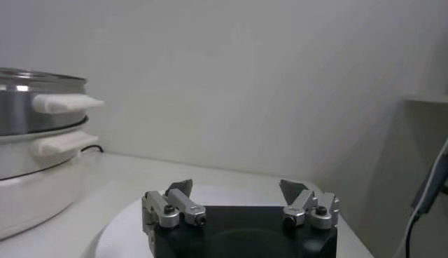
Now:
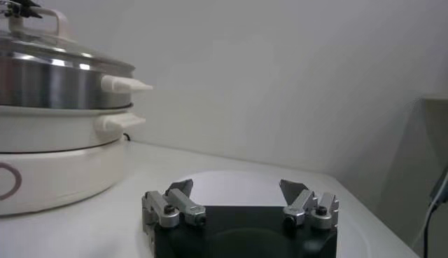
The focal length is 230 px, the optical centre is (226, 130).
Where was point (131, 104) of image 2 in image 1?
[85, 119]
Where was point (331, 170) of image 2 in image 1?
[313, 176]
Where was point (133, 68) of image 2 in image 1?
[84, 81]
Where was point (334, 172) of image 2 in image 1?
[316, 179]
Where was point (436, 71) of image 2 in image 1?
[419, 72]
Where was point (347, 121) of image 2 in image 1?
[328, 126]
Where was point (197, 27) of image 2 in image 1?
[167, 31]
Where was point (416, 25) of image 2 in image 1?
[396, 24]
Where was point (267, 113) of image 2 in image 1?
[244, 120]
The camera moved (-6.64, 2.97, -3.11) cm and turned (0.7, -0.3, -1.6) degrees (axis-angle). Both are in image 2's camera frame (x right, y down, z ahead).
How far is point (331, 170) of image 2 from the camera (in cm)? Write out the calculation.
In image 1: (313, 176)
Lens distortion: small
Without the rotation = (313, 176) rotated by (-0.7, 0.3, 1.6) degrees = (313, 181)
Parallax in x = 313 - 331 = -18 px
Pixels from centre = 313 - 226 = 87 px
Depth = (focal length × move right - pixels from centre × move ahead) / parallax = (230 × (-6.64) - 87 × (-3.11)) / (-18) = (-1527.2 - (-270.57)) / (-18) = -1256.63 / (-18) = 69.8 cm
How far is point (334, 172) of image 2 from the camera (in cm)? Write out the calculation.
In image 1: (316, 179)
Lens distortion: small
Without the rotation = (316, 179) rotated by (-0.7, 0.3, 1.6) degrees = (316, 185)
Parallax in x = 316 - 334 = -18 px
Pixels from centre = 316 - 226 = 90 px
Depth = (focal length × move right - pixels from centre × move ahead) / parallax = (230 × (-6.64) - 90 × (-3.11)) / (-18) = (-1527.2 - (-279.9)) / (-18) = -1247.3 / (-18) = 69.3 cm
